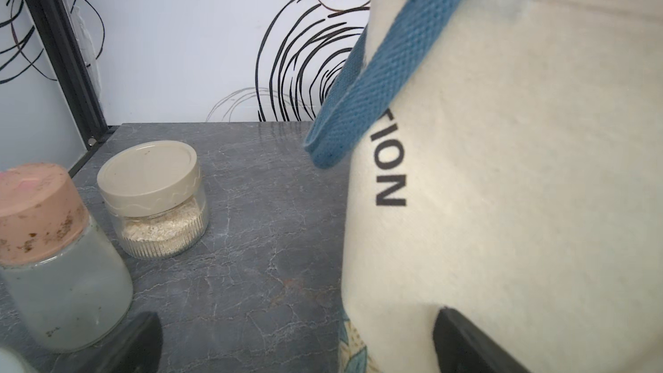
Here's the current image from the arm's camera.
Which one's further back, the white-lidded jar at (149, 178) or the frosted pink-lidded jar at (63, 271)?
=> The white-lidded jar is farther.
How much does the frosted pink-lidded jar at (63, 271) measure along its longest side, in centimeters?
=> around 11.9 cm
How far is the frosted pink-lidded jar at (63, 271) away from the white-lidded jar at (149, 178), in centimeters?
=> Looks like 8.3 cm.
